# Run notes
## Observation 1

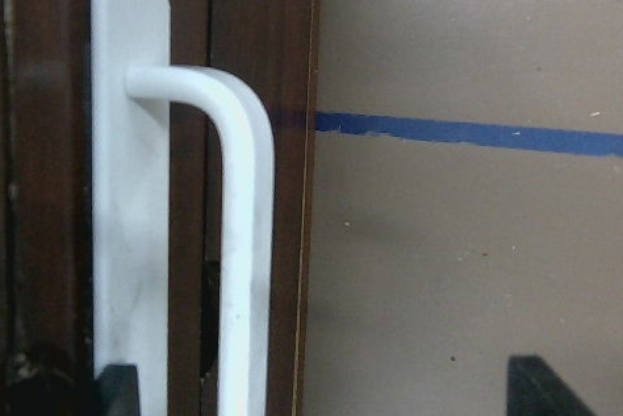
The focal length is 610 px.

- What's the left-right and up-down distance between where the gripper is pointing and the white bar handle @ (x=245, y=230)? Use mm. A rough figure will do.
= left by 18, up by 44
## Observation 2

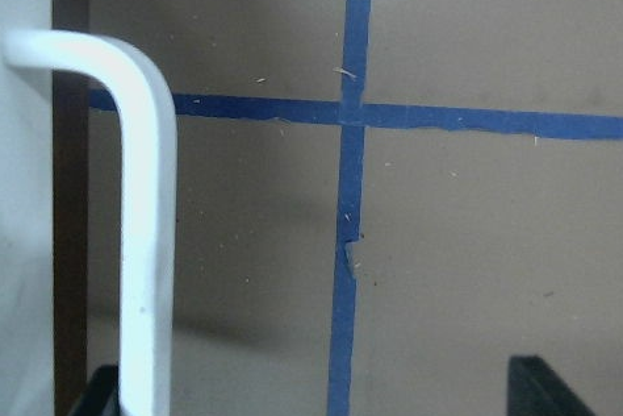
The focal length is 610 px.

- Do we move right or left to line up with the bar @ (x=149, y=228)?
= left
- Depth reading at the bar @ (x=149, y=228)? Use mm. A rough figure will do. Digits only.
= 126
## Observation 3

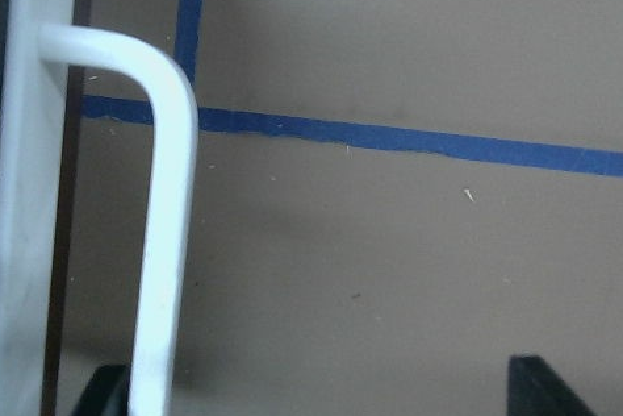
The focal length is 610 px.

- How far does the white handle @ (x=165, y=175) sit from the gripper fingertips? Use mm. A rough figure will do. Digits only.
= 70
